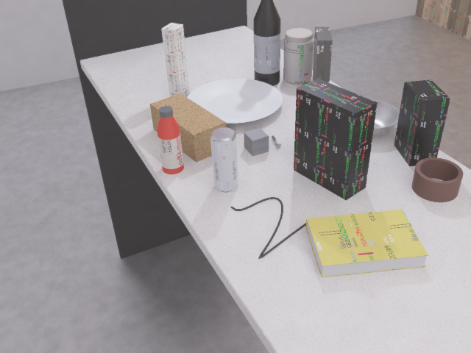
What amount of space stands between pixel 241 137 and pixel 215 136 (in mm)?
258

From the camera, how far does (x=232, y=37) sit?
185.9 centimetres

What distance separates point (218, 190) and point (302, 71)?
0.556 m

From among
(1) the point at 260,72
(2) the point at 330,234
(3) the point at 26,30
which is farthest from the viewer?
(3) the point at 26,30

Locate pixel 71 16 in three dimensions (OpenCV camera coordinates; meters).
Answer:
(-0.520, -0.506, 1.658)

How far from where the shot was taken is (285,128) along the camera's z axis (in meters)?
1.335

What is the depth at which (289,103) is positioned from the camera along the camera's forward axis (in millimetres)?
1444

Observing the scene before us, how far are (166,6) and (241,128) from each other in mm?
680

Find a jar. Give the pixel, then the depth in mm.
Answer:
[298,56], 1480 mm

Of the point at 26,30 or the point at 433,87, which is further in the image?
the point at 26,30

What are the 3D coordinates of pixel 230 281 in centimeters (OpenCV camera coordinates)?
(-0.8, 18.3, 91.5)

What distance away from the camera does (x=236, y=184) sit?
1.124 m

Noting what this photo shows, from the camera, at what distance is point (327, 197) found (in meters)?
1.098

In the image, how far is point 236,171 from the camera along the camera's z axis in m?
1.107

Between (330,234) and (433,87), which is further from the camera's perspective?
(433,87)

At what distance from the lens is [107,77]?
162.3cm

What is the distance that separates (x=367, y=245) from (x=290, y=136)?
1.443 feet

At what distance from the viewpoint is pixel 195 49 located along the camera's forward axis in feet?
5.848
